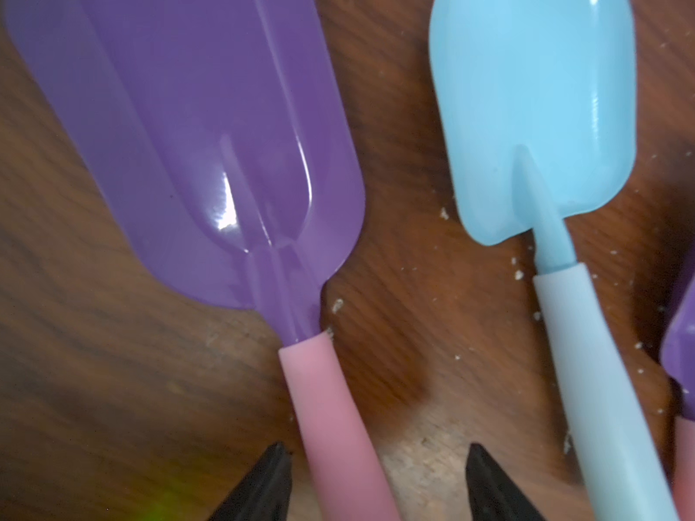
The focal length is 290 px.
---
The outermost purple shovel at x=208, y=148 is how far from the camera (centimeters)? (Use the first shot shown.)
About 9.6 cm.
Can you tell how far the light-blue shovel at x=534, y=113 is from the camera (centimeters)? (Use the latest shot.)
About 10.4 cm.
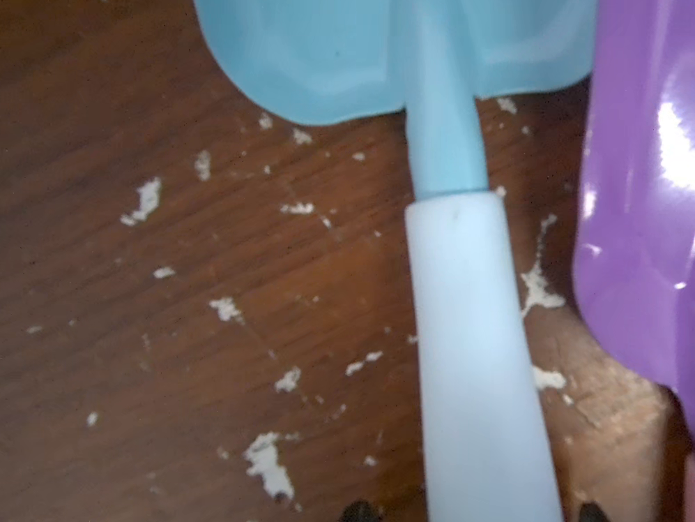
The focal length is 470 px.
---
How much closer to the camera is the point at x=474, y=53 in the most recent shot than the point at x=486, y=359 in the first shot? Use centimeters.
3.0 cm.
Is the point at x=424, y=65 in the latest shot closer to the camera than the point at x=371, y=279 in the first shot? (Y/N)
Y.
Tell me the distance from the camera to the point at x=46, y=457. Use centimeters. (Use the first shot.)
About 10.1 cm.
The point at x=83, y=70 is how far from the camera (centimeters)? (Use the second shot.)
About 10.0 cm.
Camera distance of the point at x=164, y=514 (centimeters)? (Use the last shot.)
About 11.6 cm.
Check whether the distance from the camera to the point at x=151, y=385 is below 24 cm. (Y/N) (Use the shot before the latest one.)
Y.
